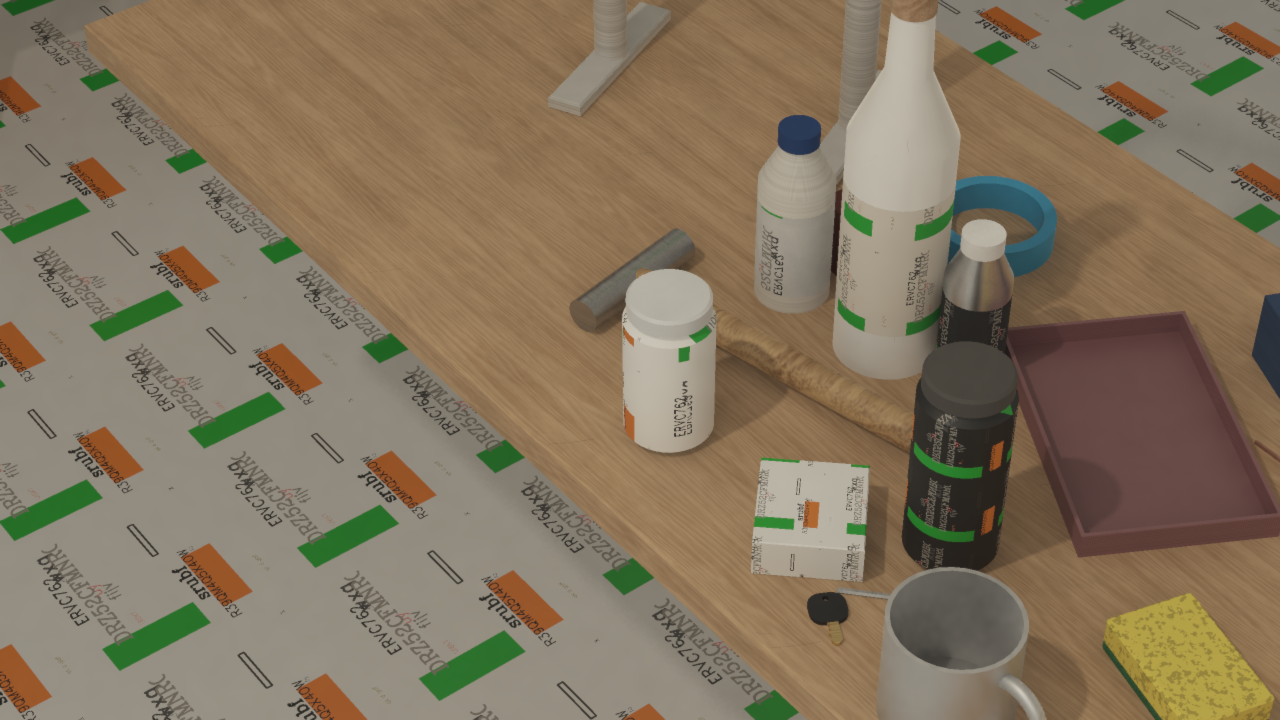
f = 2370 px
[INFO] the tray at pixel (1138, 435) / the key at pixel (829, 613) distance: 28 centimeters.
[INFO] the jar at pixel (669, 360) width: 6 centimeters.
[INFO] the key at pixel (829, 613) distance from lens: 150 centimeters.
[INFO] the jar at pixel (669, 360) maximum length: 13 centimeters.
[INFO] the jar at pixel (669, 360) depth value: 156 centimeters.
